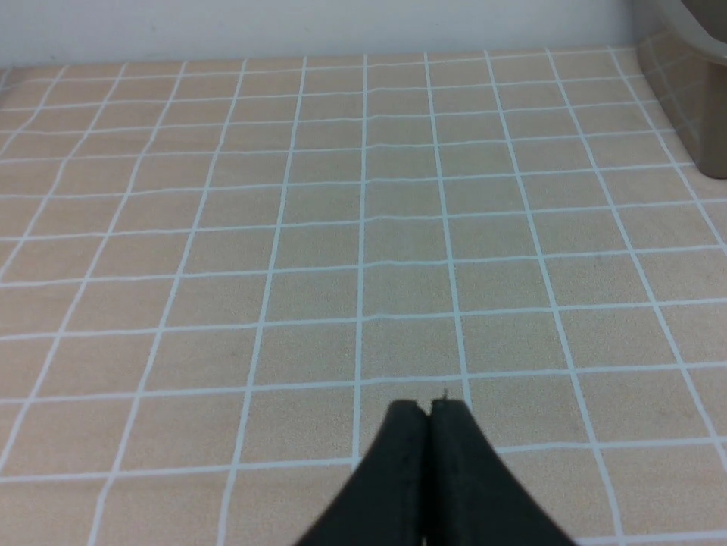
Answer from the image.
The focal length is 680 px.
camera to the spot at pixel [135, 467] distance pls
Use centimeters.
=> 25.7
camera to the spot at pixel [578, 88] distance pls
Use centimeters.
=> 45.8
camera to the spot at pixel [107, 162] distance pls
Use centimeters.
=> 41.5
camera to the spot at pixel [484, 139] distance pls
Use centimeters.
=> 41.3
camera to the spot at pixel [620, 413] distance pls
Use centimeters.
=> 25.6
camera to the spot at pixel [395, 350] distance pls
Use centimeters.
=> 29.0
